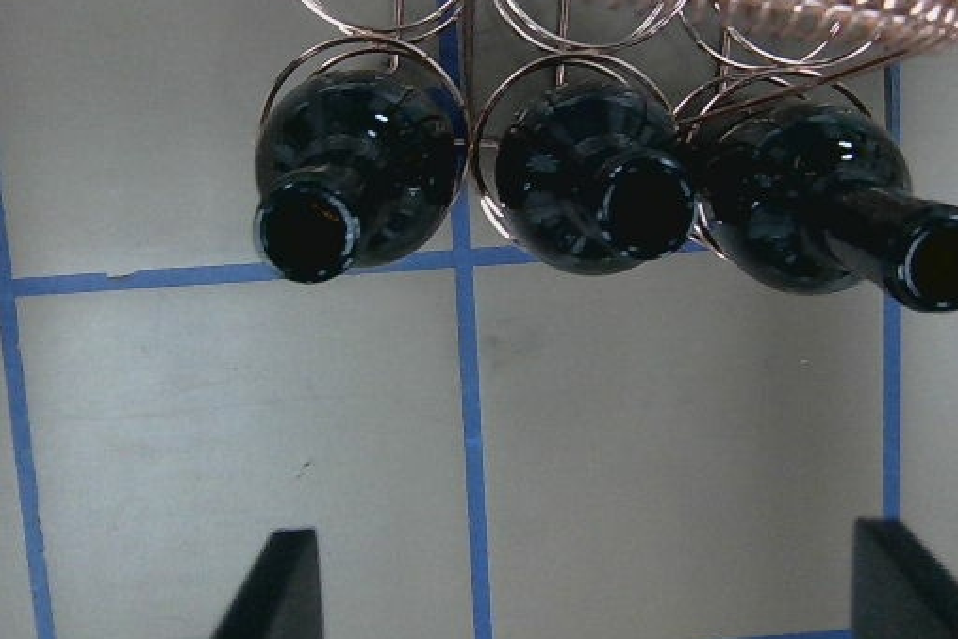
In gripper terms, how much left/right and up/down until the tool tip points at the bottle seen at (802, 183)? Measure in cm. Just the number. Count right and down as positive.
[8.6, -5.8]
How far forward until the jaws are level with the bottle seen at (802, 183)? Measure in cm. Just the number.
14.5
